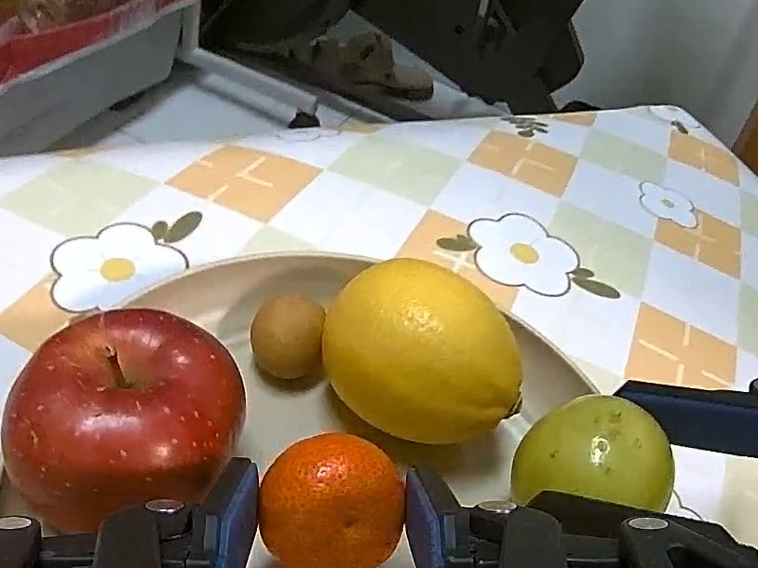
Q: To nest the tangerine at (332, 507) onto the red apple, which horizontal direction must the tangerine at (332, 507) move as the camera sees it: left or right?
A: left
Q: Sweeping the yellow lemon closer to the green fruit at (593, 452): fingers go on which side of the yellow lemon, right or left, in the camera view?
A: left
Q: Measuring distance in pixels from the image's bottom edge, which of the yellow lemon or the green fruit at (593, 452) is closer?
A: the green fruit
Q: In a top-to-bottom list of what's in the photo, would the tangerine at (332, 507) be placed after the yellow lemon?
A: yes
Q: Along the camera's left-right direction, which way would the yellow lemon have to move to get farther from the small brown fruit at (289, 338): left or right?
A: right
